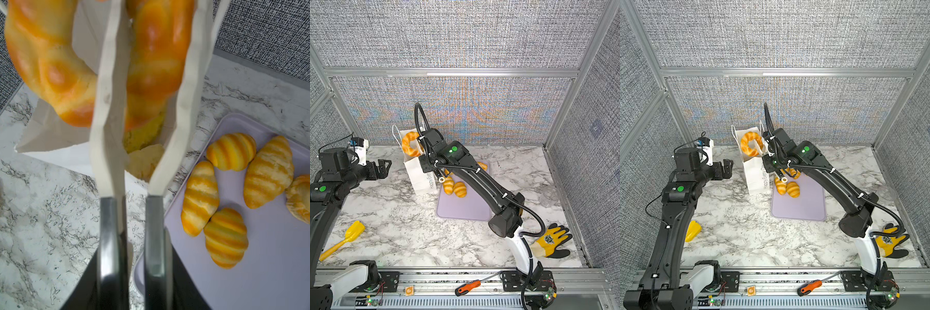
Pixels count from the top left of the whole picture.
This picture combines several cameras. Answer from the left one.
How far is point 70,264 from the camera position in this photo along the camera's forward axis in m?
0.34

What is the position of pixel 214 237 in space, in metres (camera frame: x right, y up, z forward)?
(0.099, -0.131, 0.312)

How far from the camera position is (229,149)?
0.33 metres

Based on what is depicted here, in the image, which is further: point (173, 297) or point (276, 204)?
point (276, 204)

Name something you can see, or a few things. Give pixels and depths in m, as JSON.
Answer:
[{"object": "lilac tray", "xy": [285, 255], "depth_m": 0.332}]

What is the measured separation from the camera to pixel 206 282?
1.073ft

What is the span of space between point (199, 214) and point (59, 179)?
1.012 feet

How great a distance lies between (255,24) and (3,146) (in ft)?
2.09

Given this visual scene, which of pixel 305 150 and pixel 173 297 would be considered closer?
pixel 173 297

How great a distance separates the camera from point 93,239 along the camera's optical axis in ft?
1.15

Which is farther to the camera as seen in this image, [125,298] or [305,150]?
[305,150]

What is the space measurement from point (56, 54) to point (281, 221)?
0.41m

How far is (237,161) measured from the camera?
0.33 metres

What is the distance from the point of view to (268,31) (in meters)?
0.38

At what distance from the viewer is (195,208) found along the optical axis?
32.2 centimetres

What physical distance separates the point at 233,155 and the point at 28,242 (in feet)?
1.47

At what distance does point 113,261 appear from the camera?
66mm

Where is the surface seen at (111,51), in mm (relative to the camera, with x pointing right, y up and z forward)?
(-20, 43, 73)
